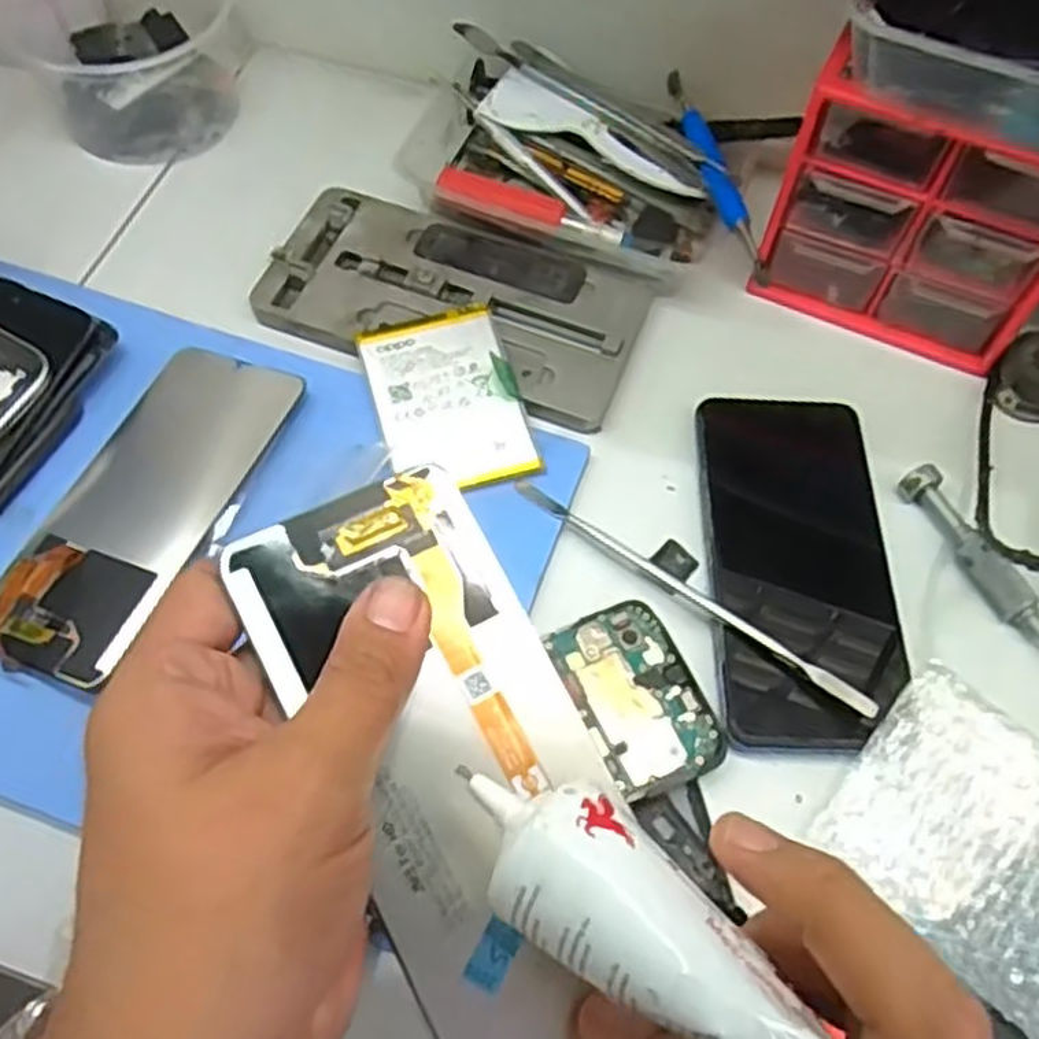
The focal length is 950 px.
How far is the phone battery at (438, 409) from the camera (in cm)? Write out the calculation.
Opposite edges: (423, 319), (472, 489)
Real size ≈ 7.8 cm
Size in the image = sqrt((472 - 423)^2 + (489 - 319)^2) = 177 px
Depth = focal length * real size / size in the image = 950 * 7.8 / 177 = 41.9 cm
